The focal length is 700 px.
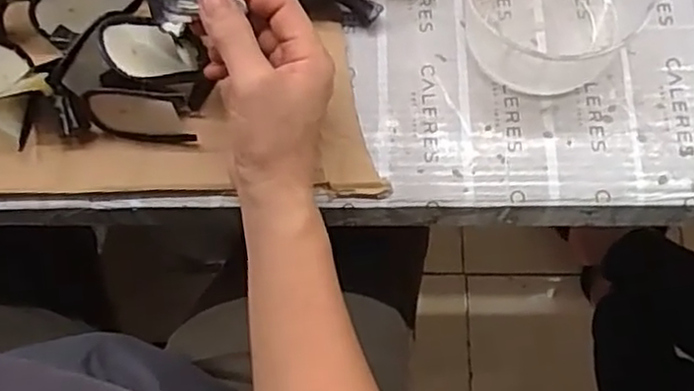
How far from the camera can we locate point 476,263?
1.246 m

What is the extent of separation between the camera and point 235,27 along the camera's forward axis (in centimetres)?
38.1

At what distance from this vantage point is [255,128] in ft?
1.235

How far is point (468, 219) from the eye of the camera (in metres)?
0.467

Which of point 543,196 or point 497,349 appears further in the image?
point 497,349

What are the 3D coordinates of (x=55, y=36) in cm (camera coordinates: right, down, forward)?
(-19.3, -10.5, 46.5)

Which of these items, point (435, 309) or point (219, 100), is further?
point (435, 309)

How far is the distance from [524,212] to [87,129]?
292mm

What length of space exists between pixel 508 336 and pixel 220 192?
2.944 feet

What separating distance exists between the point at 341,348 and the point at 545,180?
0.170m

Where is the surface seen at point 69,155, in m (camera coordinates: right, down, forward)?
(-0.181, -0.026, 0.459)

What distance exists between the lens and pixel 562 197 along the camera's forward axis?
441mm

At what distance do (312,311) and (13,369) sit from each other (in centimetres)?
15.1

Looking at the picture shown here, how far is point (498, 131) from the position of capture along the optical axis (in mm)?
456

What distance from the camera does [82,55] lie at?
1.455 ft

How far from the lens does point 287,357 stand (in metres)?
0.386

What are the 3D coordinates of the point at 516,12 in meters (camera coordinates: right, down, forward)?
(0.117, -0.126, 0.477)

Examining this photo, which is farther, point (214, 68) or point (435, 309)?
point (435, 309)

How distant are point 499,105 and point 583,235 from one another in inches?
31.99

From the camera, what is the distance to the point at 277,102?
1.221ft
